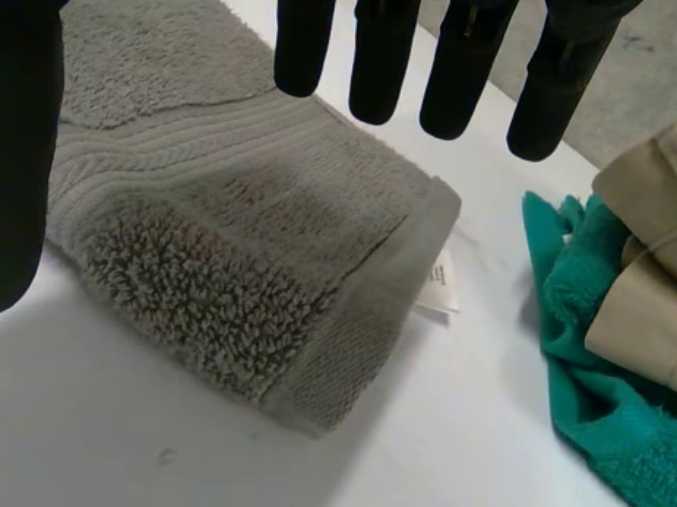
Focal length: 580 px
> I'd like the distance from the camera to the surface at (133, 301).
14.7 centimetres
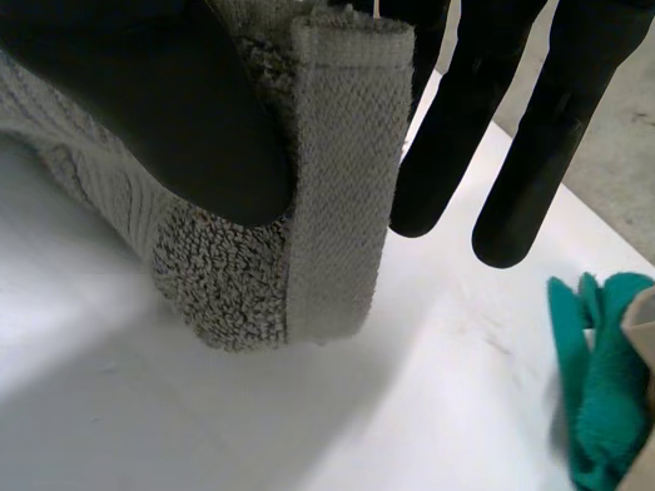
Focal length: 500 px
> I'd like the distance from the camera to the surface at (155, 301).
16.9 centimetres
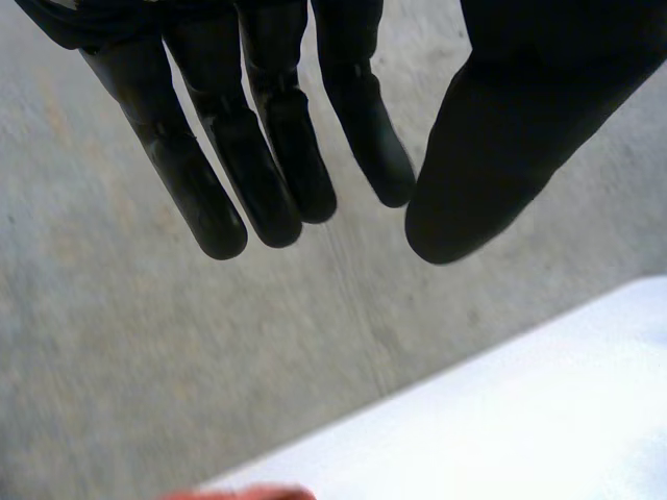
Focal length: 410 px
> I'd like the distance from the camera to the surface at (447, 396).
65.6 centimetres
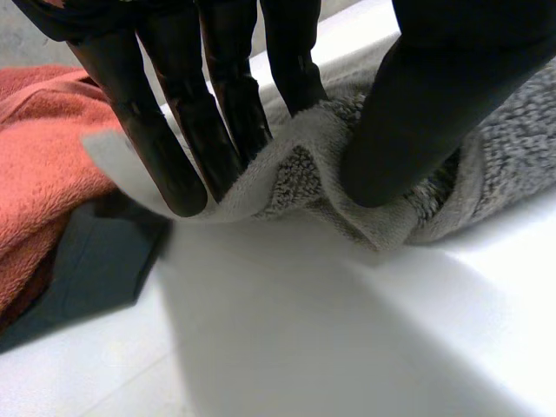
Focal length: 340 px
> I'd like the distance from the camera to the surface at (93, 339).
14.4 centimetres
